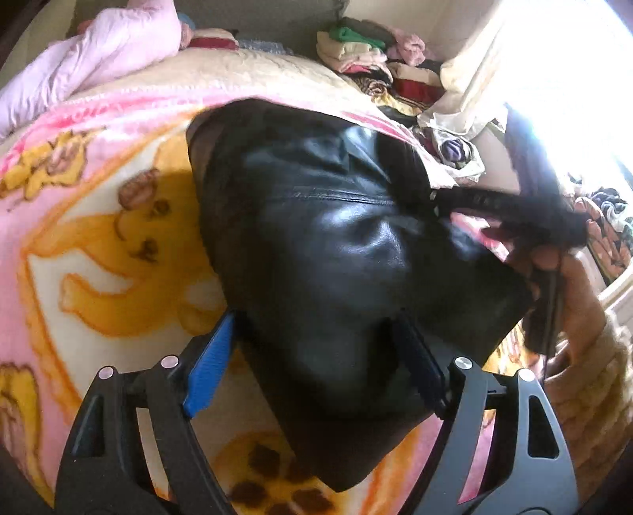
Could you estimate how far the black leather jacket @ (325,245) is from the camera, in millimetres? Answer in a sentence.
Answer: Along the camera's viewing axis, the black leather jacket @ (325,245) is 126 millimetres out.
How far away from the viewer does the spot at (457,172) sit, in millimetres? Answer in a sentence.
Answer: The spot at (457,172) has a depth from the camera of 1230 millimetres.
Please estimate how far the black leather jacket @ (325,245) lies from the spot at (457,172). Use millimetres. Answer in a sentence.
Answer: A straight line from the black leather jacket @ (325,245) to the spot at (457,172) would be 1471 millimetres long.
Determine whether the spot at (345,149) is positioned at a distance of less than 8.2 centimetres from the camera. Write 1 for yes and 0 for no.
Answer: 0
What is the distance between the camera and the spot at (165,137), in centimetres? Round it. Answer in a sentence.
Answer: The z-distance from the camera to the spot at (165,137) is 27 centimetres.
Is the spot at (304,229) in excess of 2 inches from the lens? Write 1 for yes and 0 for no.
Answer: 1
